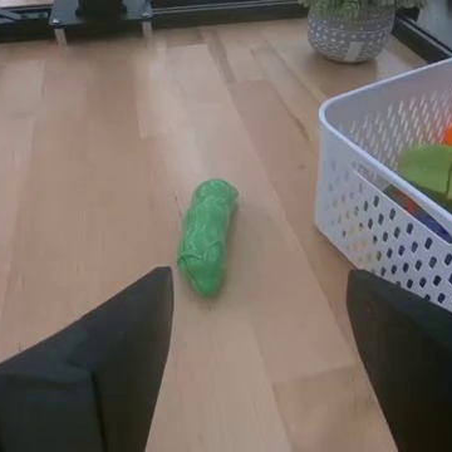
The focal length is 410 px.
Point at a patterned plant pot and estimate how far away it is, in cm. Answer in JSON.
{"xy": [348, 39], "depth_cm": 43.5}
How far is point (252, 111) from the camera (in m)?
0.395
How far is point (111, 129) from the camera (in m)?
0.372
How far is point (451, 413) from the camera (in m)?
0.065
